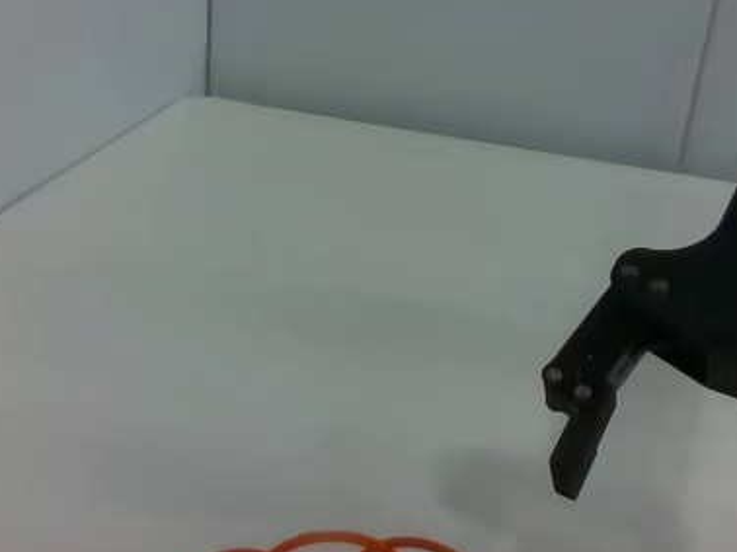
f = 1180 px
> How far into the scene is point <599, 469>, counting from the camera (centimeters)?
54cm
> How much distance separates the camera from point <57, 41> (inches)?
29in
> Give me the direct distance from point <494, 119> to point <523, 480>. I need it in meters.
0.47m
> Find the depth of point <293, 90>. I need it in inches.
38in
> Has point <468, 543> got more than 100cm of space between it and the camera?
no
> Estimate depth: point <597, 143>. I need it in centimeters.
93cm
